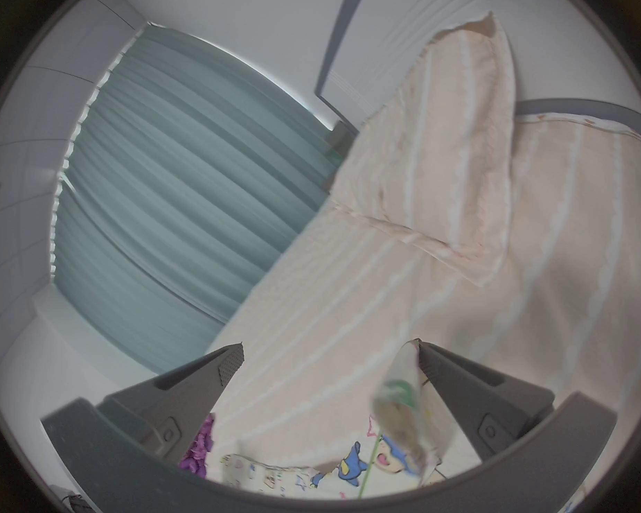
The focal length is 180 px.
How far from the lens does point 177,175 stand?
1005 millimetres

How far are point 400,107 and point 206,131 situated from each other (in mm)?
1269

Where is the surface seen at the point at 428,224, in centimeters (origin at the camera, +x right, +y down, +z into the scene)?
(15.2, -4.6, 22.5)

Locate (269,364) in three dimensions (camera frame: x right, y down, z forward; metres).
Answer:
(-0.127, 0.266, 0.392)

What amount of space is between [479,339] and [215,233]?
1454 millimetres

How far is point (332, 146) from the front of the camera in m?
1.094

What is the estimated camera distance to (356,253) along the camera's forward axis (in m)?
0.398

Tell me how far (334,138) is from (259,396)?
4.311 ft

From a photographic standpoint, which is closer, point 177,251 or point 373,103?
point 373,103

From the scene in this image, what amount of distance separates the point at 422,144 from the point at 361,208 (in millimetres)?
245

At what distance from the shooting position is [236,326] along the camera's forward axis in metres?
0.913

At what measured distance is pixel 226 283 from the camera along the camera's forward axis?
135.9cm

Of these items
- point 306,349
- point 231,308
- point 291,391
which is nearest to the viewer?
point 291,391

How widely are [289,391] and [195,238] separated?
1.329m

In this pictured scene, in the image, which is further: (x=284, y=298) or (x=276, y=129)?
(x=276, y=129)

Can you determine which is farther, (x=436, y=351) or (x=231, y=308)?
(x=231, y=308)

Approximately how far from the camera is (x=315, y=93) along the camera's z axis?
2.398 ft

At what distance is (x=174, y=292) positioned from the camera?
1253 mm

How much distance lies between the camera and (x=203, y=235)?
1.197 m

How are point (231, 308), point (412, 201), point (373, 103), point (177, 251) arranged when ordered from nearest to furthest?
1. point (412, 201)
2. point (373, 103)
3. point (177, 251)
4. point (231, 308)

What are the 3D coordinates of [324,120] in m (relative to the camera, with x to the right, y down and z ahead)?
(0.022, -0.920, 1.033)

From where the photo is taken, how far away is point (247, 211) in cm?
120.9

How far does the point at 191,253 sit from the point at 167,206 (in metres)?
0.409
